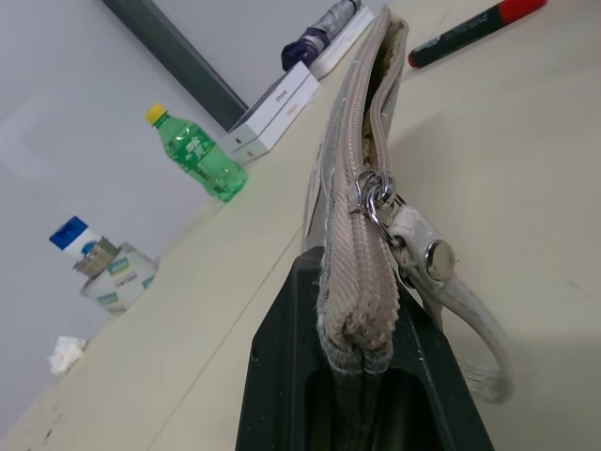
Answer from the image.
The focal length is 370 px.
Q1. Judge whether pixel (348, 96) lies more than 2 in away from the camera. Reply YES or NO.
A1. YES.

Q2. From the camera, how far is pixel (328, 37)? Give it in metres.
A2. About 0.656 m.

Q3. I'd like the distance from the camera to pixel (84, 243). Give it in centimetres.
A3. About 48.6 cm.

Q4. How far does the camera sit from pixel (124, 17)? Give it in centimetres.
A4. About 83.2 cm.

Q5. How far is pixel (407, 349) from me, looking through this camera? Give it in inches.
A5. About 2.4 in.

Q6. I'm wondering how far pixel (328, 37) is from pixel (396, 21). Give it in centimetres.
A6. About 57.6 cm.

